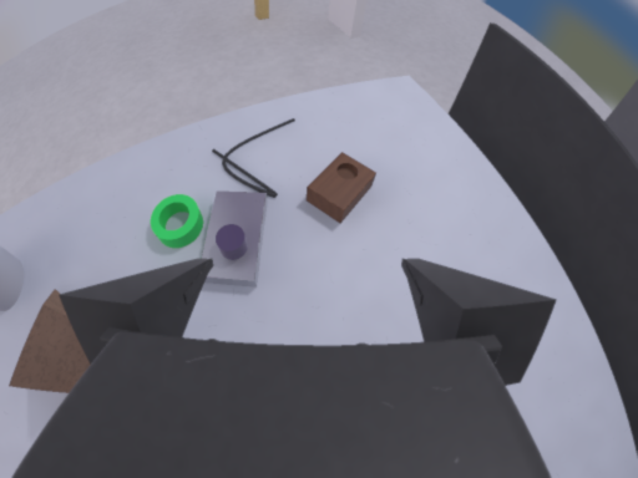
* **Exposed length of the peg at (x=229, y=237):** 0.7 inches
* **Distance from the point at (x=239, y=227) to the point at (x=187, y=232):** 2.2 inches
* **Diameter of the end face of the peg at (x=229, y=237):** 1.0 inches
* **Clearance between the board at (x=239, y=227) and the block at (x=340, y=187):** 1.5 inches
